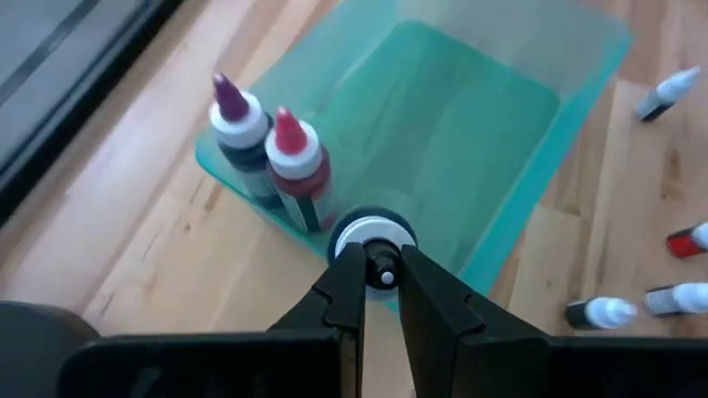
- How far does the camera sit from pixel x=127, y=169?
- about 285 millimeters
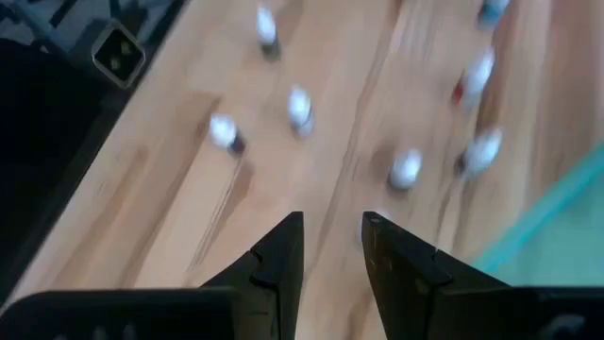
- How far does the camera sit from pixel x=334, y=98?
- about 277 millimeters
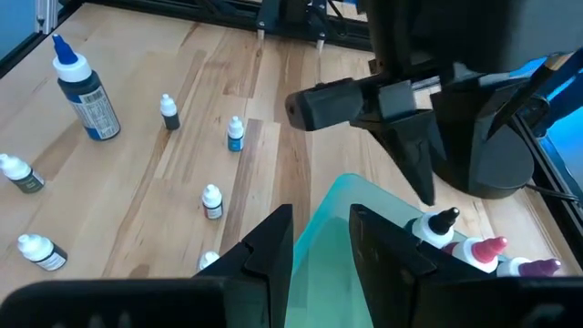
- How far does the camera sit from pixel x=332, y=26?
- about 548 millimeters
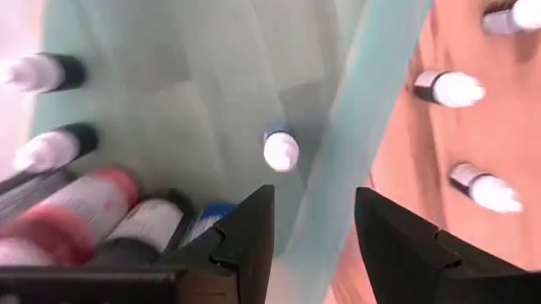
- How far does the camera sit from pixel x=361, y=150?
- about 200 millimeters
